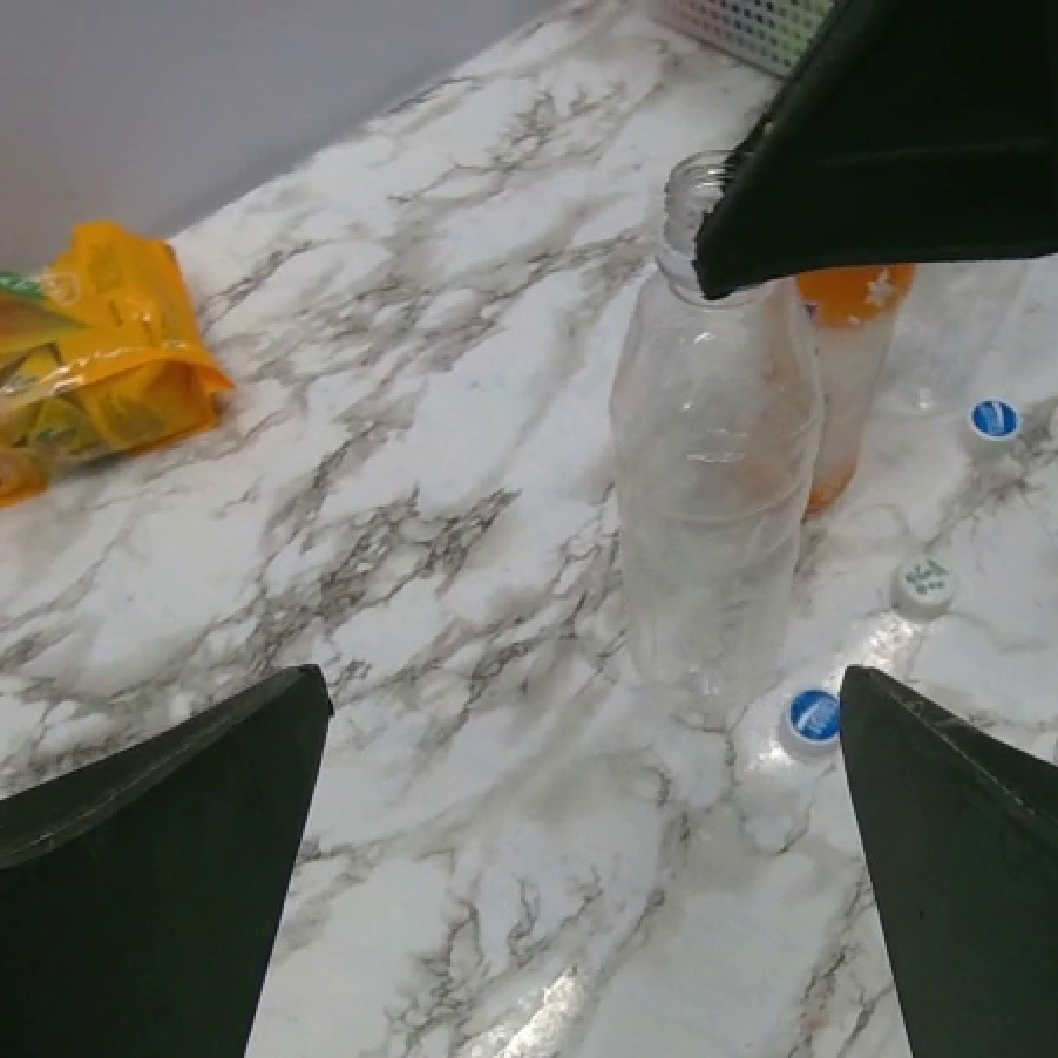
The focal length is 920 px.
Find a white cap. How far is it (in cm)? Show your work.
Pixel: (923, 585)
Endpoints: (900, 611), (945, 566)
Span in the image = √((945 - 900)² + (611 - 566)²) = 64 px
Physical span ≈ 3.2 cm
Depth = focal length · physical span / span in the image = 920 · 3.2 / 64 = 46.0 cm
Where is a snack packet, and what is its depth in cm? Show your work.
Pixel: (26, 376)
Endpoints: (12, 272), (66, 466)
Span in the image = √((66 - 12)² + (466 - 272)²) = 201 px
Physical span ≈ 11.3 cm
Depth = focal length · physical span / span in the image = 920 · 11.3 / 201 = 51.7 cm
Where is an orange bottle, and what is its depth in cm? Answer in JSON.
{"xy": [855, 303], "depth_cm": 34.3}
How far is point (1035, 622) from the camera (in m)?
0.45
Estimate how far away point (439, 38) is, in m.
0.67
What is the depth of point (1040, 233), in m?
0.19
